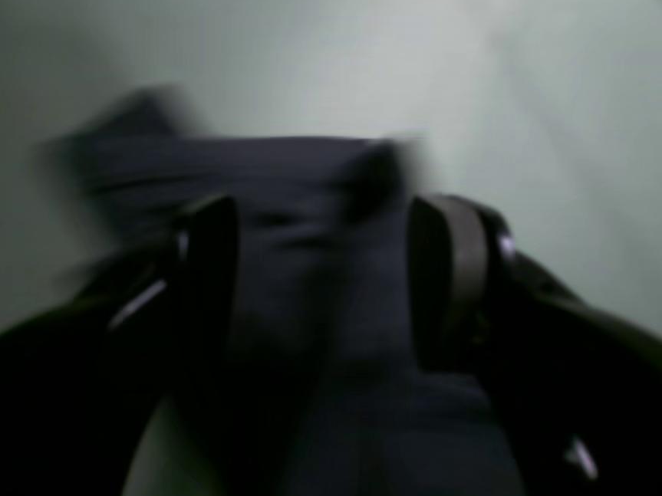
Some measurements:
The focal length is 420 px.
the depth at the surface at column 209, row 4? (in cm) 22.9
what's the real distance the surface at column 209, row 4 to the surface at column 97, row 246
(in cm) 14.5
How far are the surface at column 230, row 103 and the surface at column 367, row 47 from each other? (in cm) 9.3
Please determine how far apart the surface at column 481, row 460 and the surface at column 47, row 214 are. (in cm) 24.9
